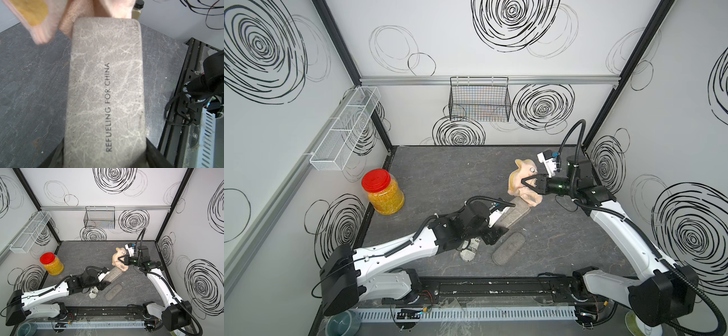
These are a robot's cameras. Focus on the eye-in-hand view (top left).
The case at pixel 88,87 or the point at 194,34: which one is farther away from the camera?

point at 194,34

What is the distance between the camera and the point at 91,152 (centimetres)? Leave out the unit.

6.9

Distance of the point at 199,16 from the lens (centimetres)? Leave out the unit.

44.3

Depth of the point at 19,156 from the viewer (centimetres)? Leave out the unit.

20.9

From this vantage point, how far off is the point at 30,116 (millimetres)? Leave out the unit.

248

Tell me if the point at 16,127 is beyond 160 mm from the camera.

Yes

